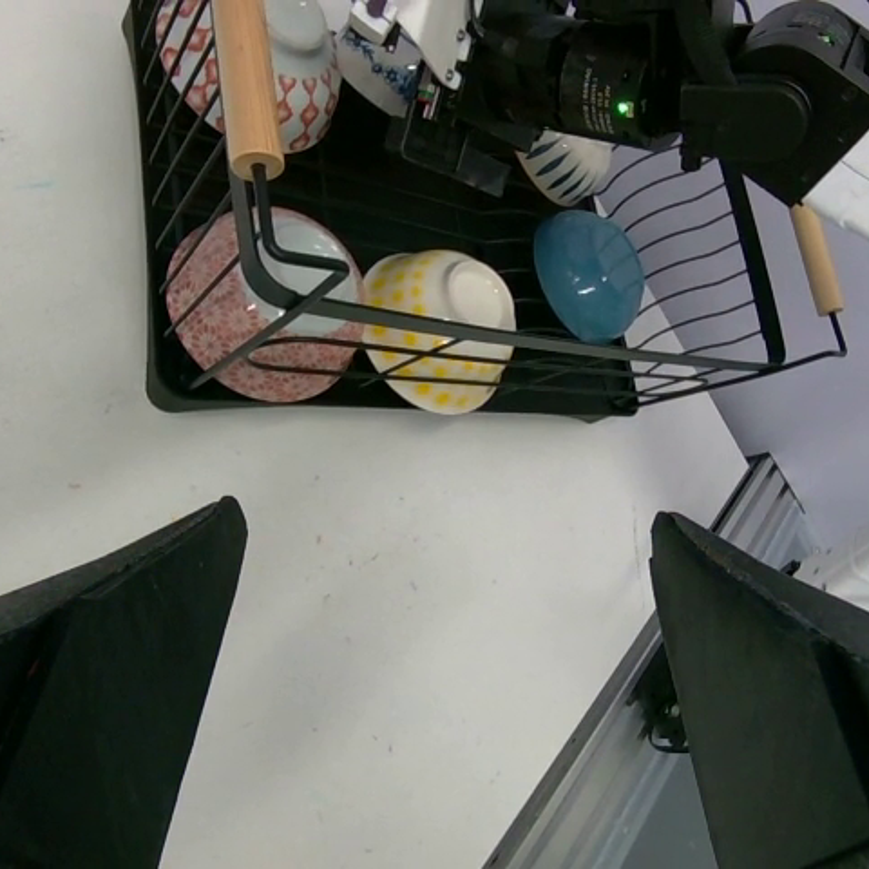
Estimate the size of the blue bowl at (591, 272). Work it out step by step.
Actual size ≈ 10.8 cm
Edge pixels: (561, 215), (621, 334)
Apparent size = sqrt((621 - 561)^2 + (334 - 215)^2) = 133 px
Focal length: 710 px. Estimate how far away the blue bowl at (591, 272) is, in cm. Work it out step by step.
Distance = focal length * actual size / apparent size = 710 * 10.8 / 133 = 57.7 cm
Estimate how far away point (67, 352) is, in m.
0.402
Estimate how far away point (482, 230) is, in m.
0.590
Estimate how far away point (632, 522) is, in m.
0.671
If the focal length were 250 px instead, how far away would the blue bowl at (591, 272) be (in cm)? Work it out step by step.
Distance = focal length * actual size / apparent size = 250 * 10.8 / 133 = 20.3 cm
